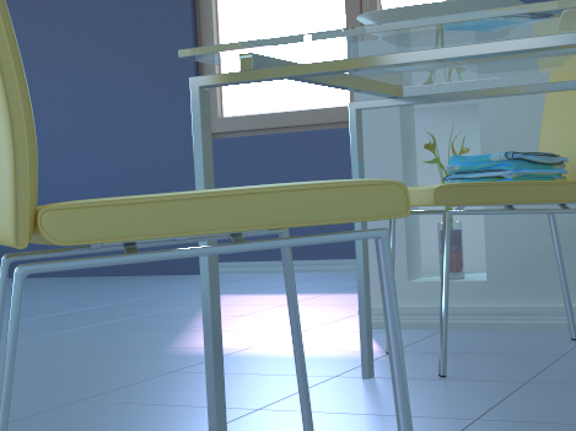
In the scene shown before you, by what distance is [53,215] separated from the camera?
3.47 feet

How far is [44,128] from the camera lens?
6166 mm

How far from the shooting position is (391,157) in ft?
9.78

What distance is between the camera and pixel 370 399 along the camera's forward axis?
6.42 feet

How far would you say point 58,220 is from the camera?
1059 millimetres

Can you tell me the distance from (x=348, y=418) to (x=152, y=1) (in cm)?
438

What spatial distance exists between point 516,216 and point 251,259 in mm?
2912

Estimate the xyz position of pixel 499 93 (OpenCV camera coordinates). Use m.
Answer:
(0.39, -0.23, 2.05)

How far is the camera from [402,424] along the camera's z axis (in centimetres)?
116

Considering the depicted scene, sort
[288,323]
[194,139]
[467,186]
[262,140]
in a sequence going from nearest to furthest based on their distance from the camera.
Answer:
[194,139]
[467,186]
[288,323]
[262,140]

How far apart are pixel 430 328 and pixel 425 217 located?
1.59 ft

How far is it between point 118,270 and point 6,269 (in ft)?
15.3

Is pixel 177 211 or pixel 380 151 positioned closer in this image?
pixel 177 211

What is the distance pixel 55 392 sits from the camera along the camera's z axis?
219cm

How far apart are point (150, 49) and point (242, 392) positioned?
13.2 ft

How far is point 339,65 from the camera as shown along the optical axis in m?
1.51

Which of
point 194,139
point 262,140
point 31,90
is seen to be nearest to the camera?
point 194,139

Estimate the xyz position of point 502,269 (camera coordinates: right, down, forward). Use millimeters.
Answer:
(557, 141, 2863)

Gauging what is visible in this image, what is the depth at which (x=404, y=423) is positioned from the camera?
1154mm

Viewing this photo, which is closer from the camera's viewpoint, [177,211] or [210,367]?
[177,211]

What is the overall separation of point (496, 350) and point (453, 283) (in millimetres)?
441

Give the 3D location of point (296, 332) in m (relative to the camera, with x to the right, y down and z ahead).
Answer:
(0.01, 0.16, 1.50)

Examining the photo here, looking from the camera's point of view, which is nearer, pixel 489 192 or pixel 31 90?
pixel 489 192
